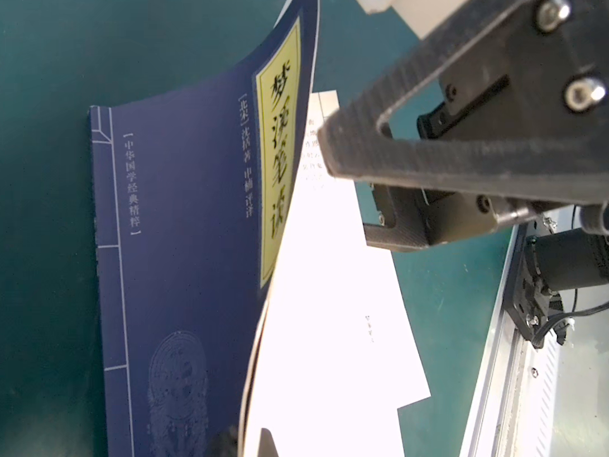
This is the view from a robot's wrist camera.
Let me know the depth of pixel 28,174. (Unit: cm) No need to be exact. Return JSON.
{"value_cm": 14}
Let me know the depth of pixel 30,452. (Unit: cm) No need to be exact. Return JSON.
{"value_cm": 13}
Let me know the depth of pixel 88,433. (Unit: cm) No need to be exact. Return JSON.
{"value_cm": 14}
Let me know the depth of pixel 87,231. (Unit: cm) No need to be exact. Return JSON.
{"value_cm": 15}
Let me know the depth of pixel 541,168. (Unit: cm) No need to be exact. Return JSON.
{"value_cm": 10}
